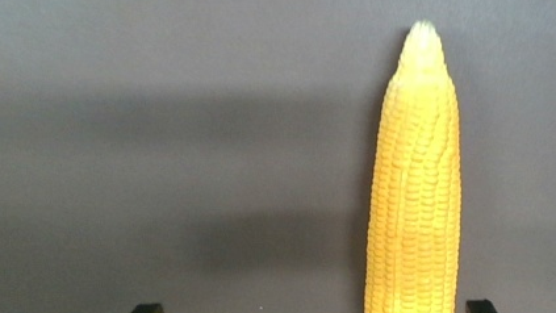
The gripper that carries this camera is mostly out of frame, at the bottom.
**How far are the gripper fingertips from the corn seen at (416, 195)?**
about 8.9 cm

